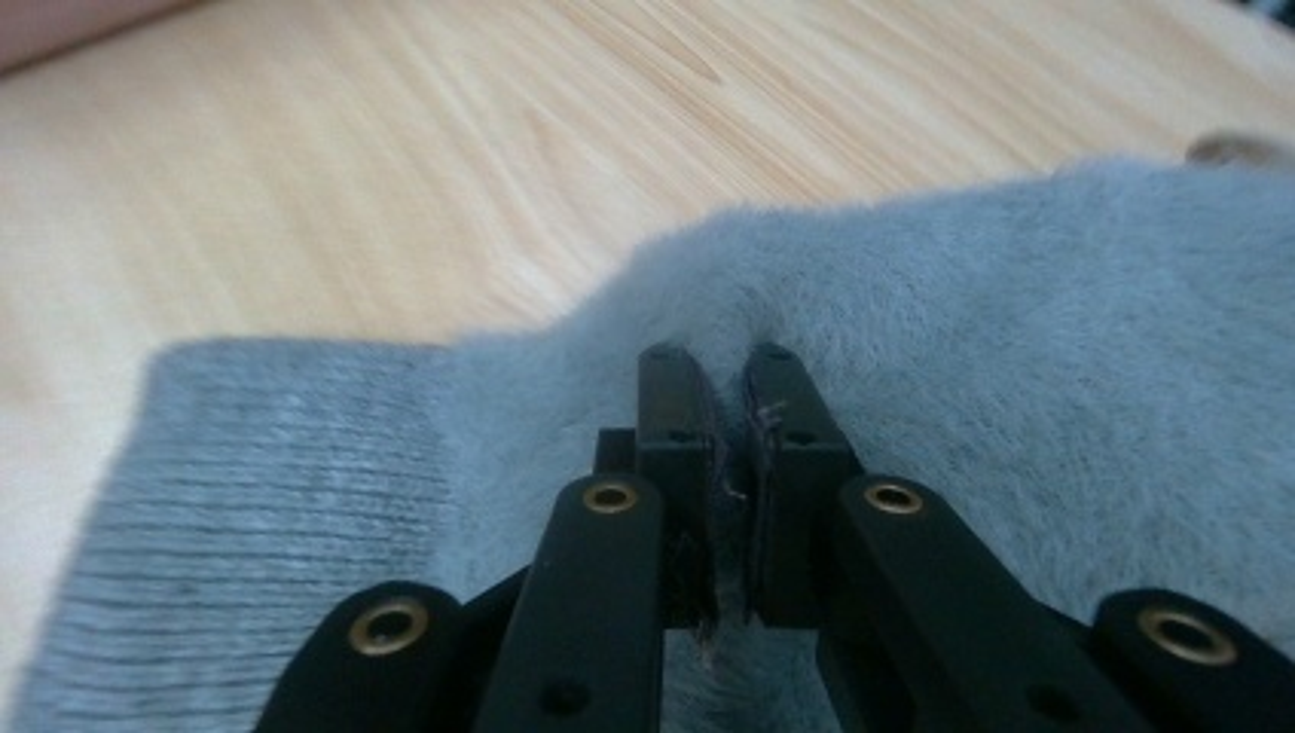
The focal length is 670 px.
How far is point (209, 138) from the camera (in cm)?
19.5
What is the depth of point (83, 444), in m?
0.148
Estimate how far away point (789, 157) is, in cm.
20.3
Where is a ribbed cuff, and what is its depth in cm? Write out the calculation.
Pixel: (230, 520)
Edge pixels: (83, 536), (435, 536)
Size in pixels = 435 − 83 = 352 px
Physical size ≈ 6.5 cm
Distance = focal length × physical size / size in pixels = 670 × 6.5 / 352 = 12.4 cm
